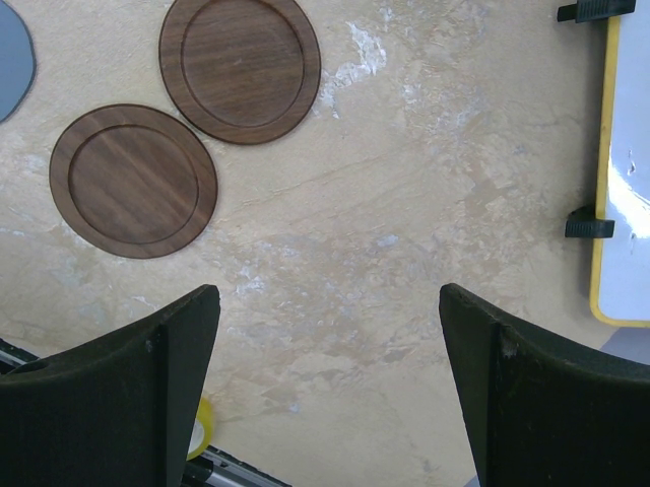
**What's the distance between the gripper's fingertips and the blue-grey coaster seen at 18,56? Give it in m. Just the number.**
0.204

